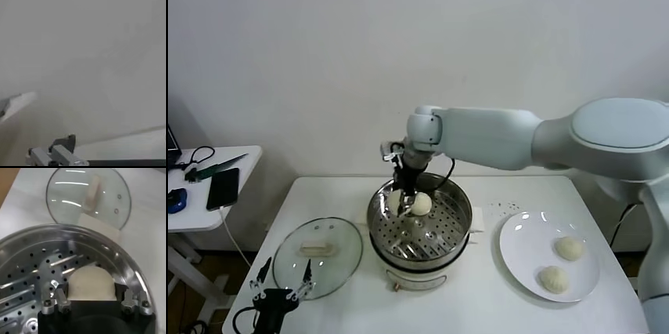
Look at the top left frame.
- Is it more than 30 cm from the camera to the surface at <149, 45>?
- yes
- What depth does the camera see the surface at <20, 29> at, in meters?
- Looks like 0.737 m.
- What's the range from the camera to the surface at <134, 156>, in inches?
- About 22.2 in.
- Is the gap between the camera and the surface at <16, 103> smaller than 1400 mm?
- yes
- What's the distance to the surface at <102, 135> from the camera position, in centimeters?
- Maybe 73.4 cm.
